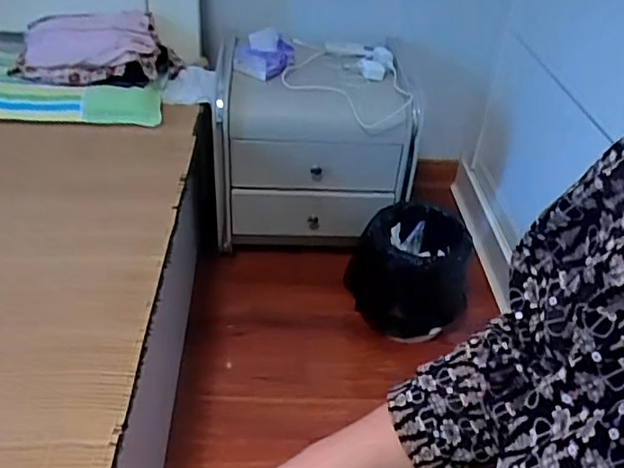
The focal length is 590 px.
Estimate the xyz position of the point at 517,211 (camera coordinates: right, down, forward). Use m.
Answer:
(0.562, -0.063, 1.614)

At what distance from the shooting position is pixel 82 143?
1.420m

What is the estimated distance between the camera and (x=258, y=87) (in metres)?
1.469

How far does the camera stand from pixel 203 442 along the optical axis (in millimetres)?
1165

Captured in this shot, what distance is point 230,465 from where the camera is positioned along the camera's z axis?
113.8 cm

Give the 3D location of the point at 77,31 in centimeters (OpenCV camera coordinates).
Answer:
(-56.9, -49.3, 143.7)

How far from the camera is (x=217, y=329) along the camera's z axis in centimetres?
142.1

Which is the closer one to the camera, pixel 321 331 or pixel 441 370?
pixel 441 370

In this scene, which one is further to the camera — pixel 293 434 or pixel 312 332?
pixel 312 332

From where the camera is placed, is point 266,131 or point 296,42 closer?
point 266,131

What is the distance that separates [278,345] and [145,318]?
57.8 cm

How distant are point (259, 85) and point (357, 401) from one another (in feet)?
2.596

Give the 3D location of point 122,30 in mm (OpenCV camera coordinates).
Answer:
(-454, -487, 1412)

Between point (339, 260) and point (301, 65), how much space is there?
0.527 meters

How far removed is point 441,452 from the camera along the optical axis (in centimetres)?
42.9

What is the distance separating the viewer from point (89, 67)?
133.8cm

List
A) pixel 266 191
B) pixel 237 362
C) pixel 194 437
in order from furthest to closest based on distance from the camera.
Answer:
pixel 266 191, pixel 237 362, pixel 194 437

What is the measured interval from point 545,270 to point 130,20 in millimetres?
1353

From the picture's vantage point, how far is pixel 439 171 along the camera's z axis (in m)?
2.050

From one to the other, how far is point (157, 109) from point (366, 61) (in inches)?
23.05

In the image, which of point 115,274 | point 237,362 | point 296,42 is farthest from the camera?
point 296,42

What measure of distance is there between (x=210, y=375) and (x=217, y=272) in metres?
0.325

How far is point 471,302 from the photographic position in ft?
4.669
